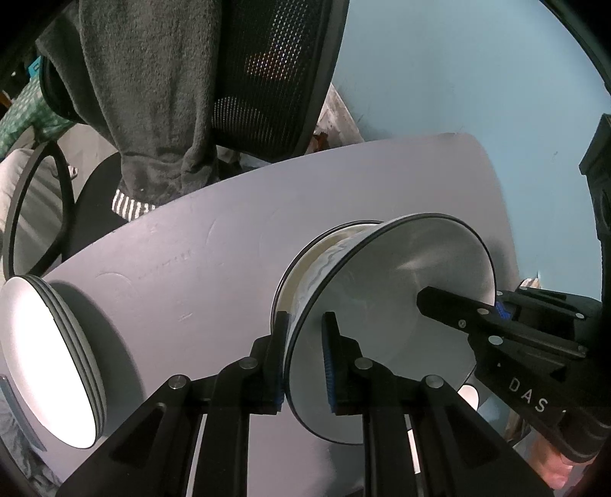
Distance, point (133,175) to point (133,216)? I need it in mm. 73 mm
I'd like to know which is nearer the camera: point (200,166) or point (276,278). point (276,278)
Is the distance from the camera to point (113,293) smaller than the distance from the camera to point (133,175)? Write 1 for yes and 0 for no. 1
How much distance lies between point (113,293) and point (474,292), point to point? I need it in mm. 257 mm
